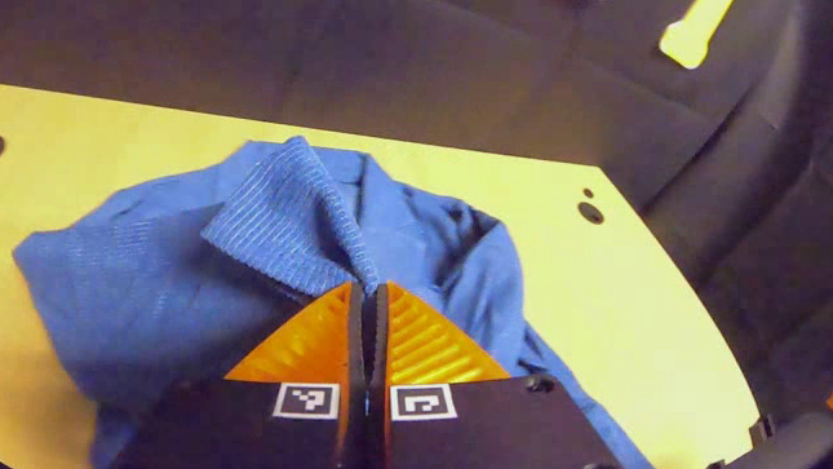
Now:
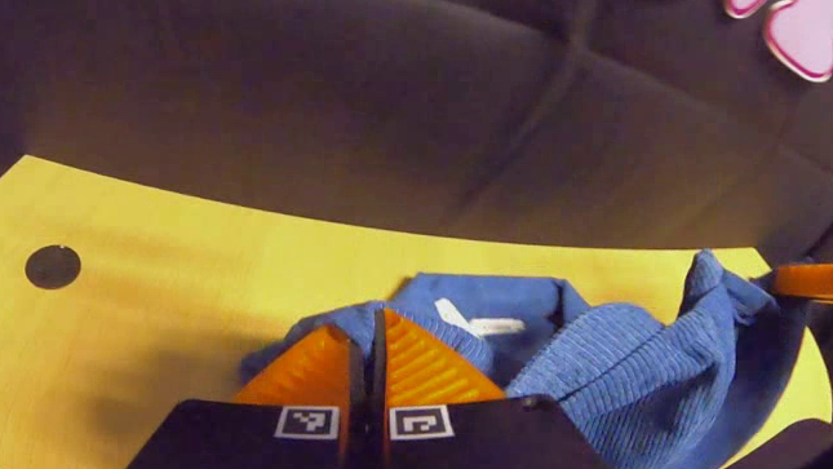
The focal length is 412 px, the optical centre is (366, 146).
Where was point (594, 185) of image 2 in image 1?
[387, 80]
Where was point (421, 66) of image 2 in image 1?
out of view
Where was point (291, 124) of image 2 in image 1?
[153, 30]
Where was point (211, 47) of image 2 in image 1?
out of view
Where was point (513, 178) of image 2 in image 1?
[315, 71]
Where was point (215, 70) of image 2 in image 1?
out of view
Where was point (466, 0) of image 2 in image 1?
out of view
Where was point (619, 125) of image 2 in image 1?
[393, 29]
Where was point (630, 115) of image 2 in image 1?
[402, 21]
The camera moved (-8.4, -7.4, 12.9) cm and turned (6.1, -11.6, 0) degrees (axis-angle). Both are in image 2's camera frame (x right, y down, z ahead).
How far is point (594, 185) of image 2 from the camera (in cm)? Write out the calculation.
In image 1: (387, 80)
Lens distortion: too large to triangulate
Depth by eye: about 32.3 cm
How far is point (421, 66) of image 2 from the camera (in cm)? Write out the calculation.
In image 1: out of view, so can't triangulate
Depth by eye: about 24.8 cm
